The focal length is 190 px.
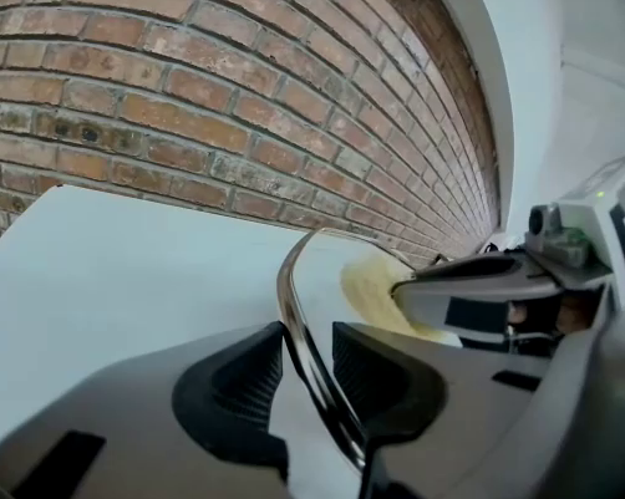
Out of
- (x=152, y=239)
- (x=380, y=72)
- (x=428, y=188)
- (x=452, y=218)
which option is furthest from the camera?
(x=452, y=218)

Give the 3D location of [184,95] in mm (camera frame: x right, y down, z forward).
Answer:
(-204, -244, 206)

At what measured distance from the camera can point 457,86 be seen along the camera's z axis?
39.5 centimetres

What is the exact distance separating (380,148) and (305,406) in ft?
1.751

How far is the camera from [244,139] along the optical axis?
29.9 centimetres

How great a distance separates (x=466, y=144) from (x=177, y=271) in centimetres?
101.1

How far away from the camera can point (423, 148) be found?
1.675ft

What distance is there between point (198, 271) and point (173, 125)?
0.855ft

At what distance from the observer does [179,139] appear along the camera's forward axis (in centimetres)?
24.8

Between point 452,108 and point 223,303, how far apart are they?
2.660 feet

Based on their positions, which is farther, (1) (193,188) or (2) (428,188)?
(2) (428,188)

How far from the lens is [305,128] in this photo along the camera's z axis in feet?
1.092

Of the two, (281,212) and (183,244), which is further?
(281,212)

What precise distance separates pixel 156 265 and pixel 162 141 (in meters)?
0.241

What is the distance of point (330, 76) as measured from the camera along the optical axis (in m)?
0.278

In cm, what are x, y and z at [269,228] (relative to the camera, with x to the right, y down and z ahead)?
(-7.2, -3.5, 30.8)

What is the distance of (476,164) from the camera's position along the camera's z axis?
2.421ft

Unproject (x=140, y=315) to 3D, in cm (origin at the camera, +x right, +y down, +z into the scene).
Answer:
(-13.2, 5.5, 11.2)

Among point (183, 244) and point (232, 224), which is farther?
point (232, 224)

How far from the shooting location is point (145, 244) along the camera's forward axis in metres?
0.155

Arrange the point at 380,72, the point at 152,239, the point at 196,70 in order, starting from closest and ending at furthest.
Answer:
the point at 152,239, the point at 196,70, the point at 380,72

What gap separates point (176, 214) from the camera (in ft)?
0.696

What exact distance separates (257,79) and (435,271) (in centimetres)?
37.5
